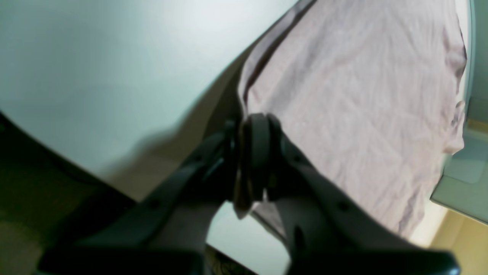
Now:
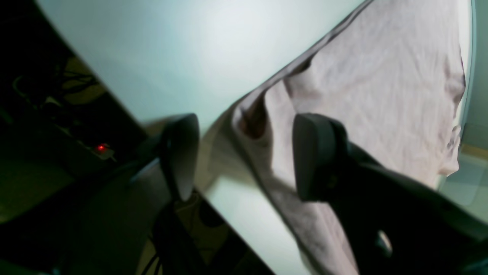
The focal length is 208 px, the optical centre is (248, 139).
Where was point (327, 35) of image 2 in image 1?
[290, 12]
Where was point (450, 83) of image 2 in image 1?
[450, 56]
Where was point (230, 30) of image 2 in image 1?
[159, 16]
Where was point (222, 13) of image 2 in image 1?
out of view
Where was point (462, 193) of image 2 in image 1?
[468, 170]
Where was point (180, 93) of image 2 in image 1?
[103, 97]
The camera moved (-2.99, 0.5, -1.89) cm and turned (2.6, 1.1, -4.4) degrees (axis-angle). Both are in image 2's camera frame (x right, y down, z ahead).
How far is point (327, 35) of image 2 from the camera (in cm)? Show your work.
Match in image 1: (290, 12)
Lens distortion: small
Without the rotation = (290, 12) rotated by (-2.6, -1.1, 4.4) degrees = (294, 28)
Disparity in x = 294 − 327 = -33 px
Pixels from centre = 294 − 248 = 46 px
Depth = (focal length × move right − pixels from centre × move ahead) ÷ disparity = (208 × (-2.99) − 46 × (-1.89)) ÷ (-33) = (-621.92 − (-86.94)) ÷ (-33) = -534.98 ÷ (-33) = 16.2 cm
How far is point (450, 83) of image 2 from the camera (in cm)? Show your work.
Match in image 1: (450, 56)
Lens distortion: too large to triangulate
Depth by eye ≈ 38.1 cm
